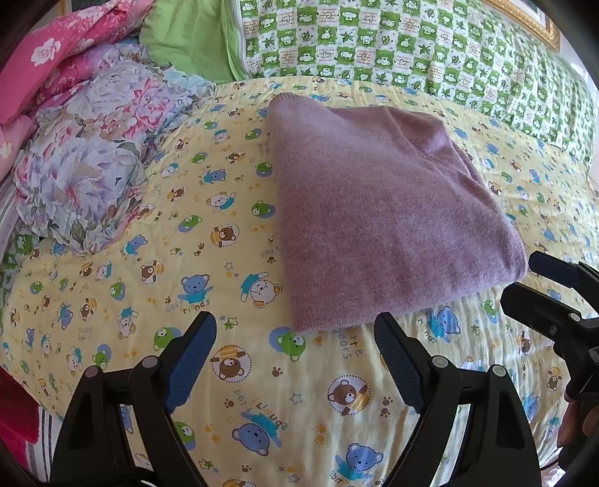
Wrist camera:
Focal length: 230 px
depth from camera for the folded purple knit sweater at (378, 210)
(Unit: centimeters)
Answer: 16.1
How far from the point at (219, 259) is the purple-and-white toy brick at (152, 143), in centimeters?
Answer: no purple-and-white toy brick visible
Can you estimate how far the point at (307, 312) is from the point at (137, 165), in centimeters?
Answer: 37.0
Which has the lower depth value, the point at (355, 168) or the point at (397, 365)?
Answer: point at (397, 365)
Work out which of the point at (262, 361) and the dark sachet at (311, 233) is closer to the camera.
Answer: not in the image
